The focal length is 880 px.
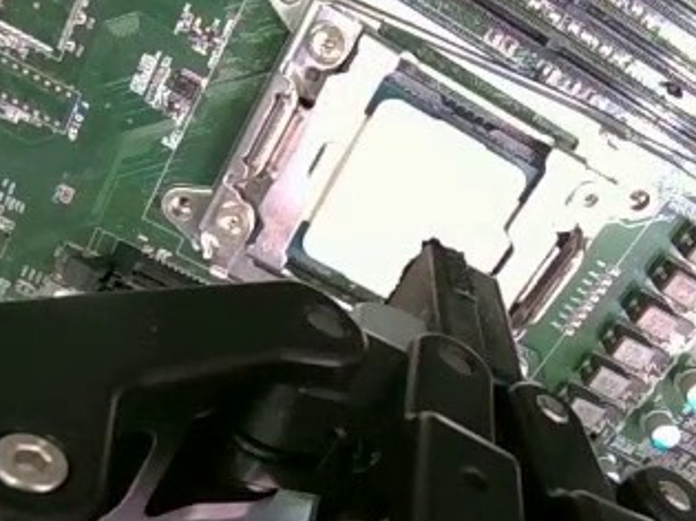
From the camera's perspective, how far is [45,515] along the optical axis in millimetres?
69

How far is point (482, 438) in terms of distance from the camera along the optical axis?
10.8 centimetres

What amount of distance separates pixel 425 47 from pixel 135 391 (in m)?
0.130

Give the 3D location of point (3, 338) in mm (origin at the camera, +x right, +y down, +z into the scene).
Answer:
(-33, 8, 85)

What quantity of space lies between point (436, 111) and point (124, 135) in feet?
0.238

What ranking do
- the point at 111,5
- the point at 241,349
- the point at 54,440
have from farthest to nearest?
the point at 111,5, the point at 241,349, the point at 54,440

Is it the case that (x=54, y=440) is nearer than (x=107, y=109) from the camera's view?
Yes

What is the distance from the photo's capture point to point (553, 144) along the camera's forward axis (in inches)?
7.97

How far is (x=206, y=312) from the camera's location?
4.15 inches

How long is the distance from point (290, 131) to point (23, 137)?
0.064 meters

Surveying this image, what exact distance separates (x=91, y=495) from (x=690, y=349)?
193 millimetres

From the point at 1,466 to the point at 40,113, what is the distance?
0.153m

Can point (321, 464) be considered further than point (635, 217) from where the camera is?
No

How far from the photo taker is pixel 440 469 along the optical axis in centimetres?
9.1

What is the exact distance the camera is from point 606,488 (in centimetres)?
11.1

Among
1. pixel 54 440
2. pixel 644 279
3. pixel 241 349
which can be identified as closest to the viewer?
pixel 54 440

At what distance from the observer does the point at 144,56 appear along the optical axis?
20.3 centimetres

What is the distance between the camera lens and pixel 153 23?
0.200 m

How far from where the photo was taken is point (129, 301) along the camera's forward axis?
10.0cm

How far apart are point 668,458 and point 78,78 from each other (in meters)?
0.184

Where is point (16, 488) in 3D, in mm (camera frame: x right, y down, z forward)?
(-27, 18, 70)

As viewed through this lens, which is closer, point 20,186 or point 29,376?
point 29,376

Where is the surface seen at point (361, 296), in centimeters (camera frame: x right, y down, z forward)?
(0.3, 0.9, 21.9)
